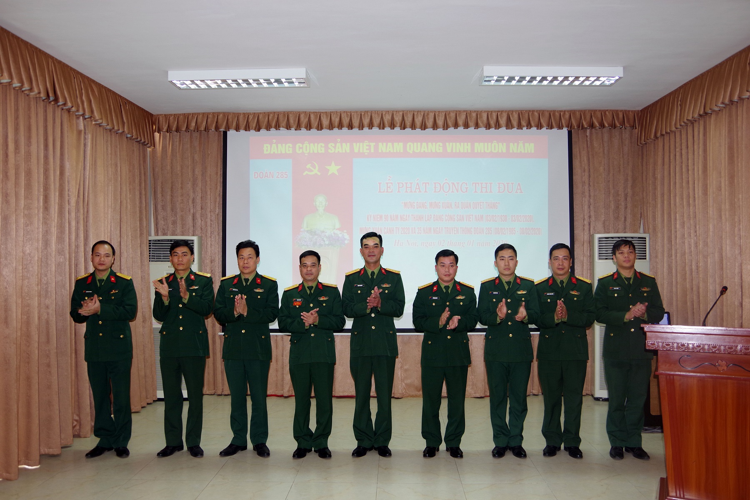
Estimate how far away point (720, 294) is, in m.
4.08
